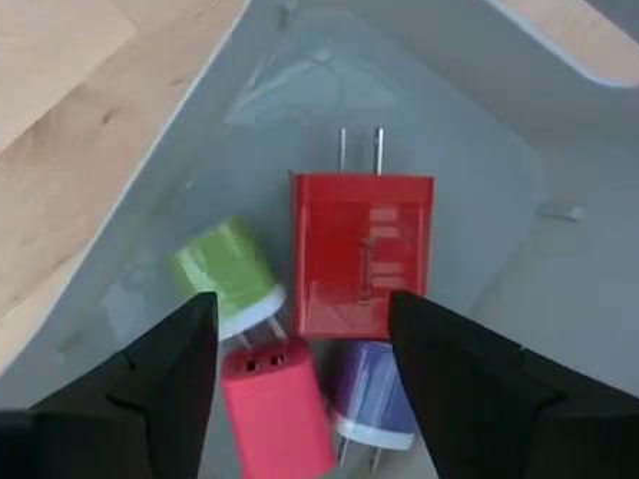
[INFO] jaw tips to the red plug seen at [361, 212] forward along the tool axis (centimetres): 5
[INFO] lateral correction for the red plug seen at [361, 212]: right
